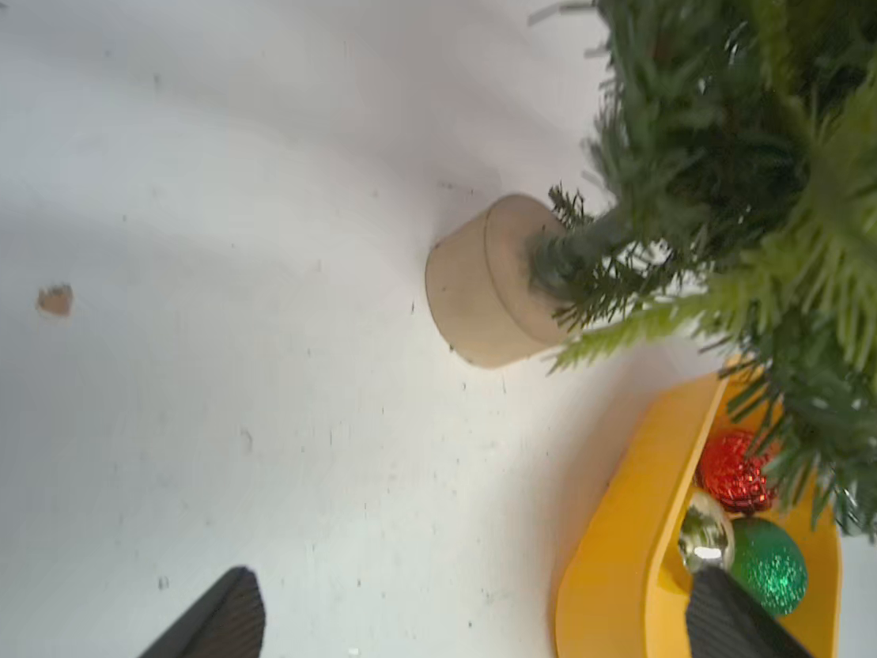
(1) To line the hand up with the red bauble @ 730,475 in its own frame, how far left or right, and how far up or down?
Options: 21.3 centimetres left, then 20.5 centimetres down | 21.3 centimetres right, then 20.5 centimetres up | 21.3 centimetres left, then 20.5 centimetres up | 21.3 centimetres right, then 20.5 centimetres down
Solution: 21.3 centimetres right, then 20.5 centimetres down
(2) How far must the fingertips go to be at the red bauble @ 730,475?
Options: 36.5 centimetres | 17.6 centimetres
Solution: 36.5 centimetres
